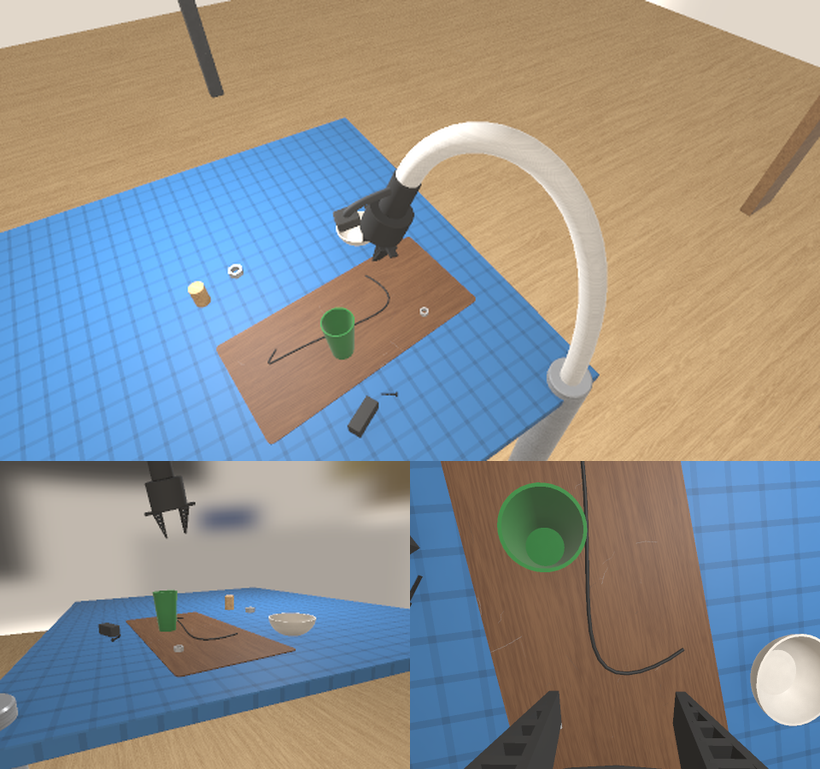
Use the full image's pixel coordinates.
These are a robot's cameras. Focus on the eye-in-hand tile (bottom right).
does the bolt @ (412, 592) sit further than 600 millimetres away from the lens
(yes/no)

no

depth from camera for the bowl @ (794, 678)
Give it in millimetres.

about 436 millimetres

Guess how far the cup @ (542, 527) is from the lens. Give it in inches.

about 13.8 inches

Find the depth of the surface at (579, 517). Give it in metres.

about 0.260 metres

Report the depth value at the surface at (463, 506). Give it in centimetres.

about 33.7 centimetres

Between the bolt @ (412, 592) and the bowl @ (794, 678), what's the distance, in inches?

about 19.2 inches

